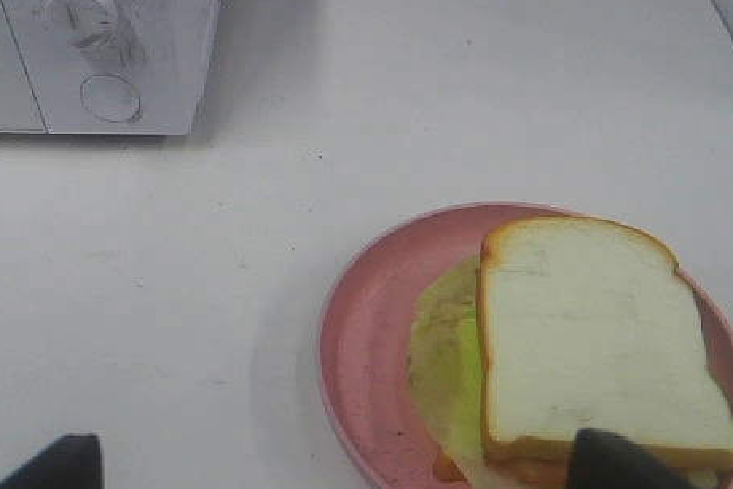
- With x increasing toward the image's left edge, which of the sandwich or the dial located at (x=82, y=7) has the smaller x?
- the sandwich
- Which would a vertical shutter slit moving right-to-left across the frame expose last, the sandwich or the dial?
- the dial
